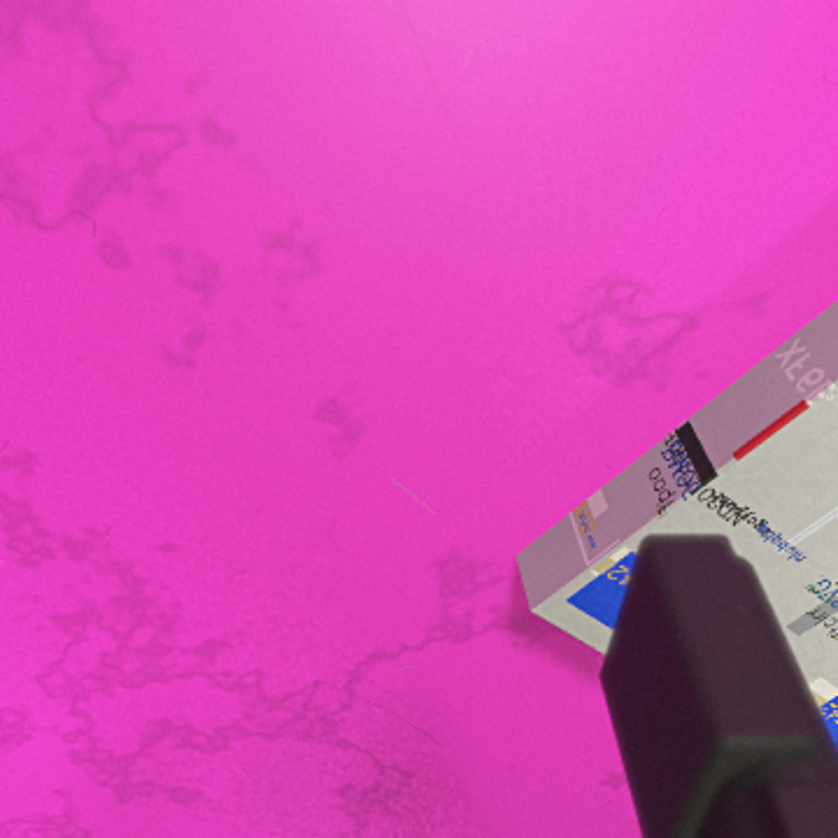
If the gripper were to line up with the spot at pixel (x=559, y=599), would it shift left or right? right
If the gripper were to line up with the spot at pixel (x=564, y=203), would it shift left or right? right
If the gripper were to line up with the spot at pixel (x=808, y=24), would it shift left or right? right
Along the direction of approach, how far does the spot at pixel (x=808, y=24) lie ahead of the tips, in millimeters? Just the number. 133
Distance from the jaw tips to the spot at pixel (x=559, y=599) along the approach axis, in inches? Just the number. 4.2
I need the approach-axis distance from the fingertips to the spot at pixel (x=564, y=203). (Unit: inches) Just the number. 5.1
